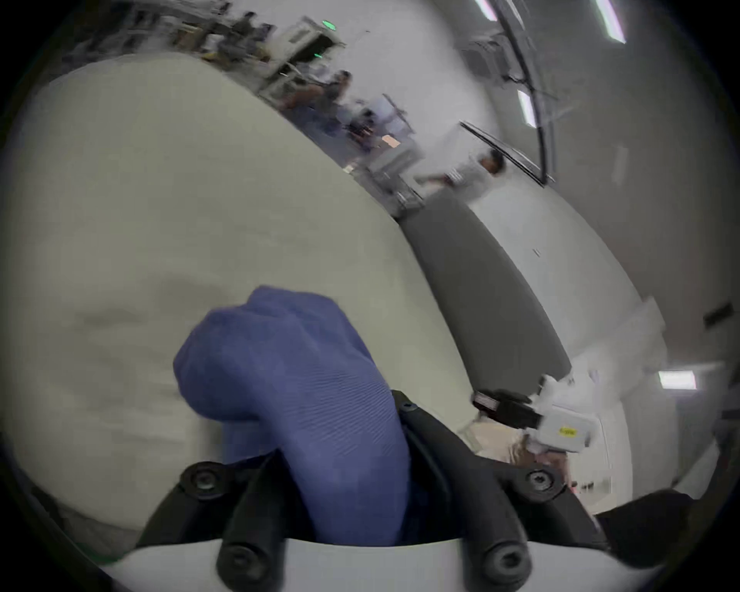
Would you say the point at [413, 245] or the point at [498, 372] is farther from the camera? Answer in a sentence. -> My answer is the point at [413, 245].
does the point at [198, 181] sit closer to the lens than the point at [291, 140] does -> yes
From this vantage point, how far off is the point at [522, 145]? Tell me briefly. -> Around 529.4 cm.
depth from camera for the point at [334, 190]
Tell me briefly. -> Looks like 91.8 cm.
In this photo, does the point at [479, 236] lie less than 90 cm from the point the shot was taken from? -> no
